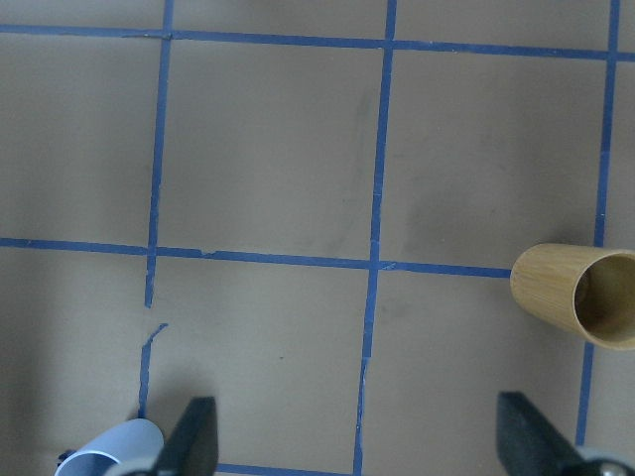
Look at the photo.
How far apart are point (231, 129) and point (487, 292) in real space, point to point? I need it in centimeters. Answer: about 32.9 cm
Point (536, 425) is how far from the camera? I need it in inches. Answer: about 4.8 in
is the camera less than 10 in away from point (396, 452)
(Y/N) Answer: N
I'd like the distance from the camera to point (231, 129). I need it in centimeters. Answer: about 50.0 cm
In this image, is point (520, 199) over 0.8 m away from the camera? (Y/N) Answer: N
